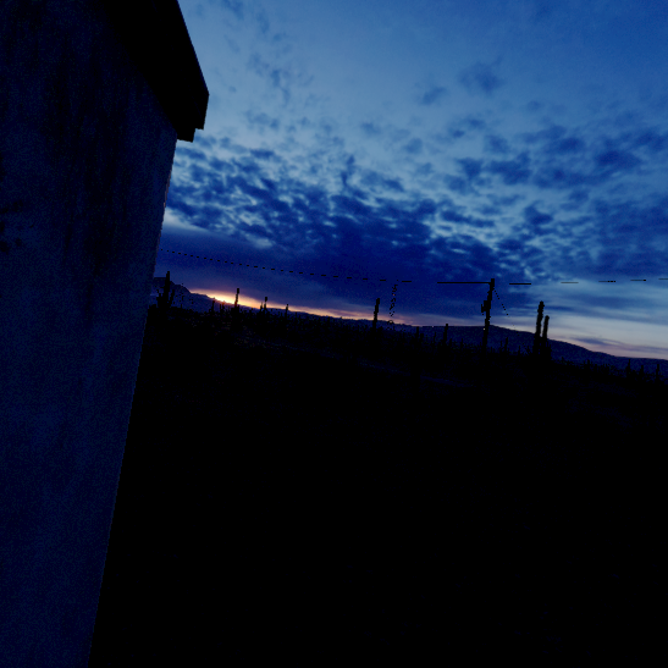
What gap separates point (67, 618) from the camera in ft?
4.86

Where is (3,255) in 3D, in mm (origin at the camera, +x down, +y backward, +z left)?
(-174, -842, 735)

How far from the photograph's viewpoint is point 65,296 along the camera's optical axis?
1101mm

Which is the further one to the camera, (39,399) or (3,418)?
(39,399)

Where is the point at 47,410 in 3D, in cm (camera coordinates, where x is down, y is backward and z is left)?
(21, -111, 83)

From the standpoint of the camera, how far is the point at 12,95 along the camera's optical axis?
0.79 metres

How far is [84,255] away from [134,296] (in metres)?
0.44

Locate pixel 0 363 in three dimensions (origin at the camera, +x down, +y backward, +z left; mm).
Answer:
(63, -895, 778)

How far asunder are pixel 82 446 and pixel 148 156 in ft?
3.59

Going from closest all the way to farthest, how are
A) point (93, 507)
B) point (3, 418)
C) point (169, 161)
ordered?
point (3, 418)
point (93, 507)
point (169, 161)

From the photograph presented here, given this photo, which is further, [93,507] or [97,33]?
[93,507]

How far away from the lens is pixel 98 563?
1.68m

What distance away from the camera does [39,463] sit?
3.68 ft

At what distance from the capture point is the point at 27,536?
113cm

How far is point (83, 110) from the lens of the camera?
40.6 inches

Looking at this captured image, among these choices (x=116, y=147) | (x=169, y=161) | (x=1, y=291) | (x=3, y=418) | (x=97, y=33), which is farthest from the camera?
(x=169, y=161)

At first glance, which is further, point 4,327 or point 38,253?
point 38,253

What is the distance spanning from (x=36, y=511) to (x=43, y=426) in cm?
26

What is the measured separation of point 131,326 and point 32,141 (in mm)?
857

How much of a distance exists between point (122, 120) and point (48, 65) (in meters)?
0.39

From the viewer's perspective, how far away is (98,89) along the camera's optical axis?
1.08 meters

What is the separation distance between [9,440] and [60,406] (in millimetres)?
210

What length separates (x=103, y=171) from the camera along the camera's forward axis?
1.18 meters
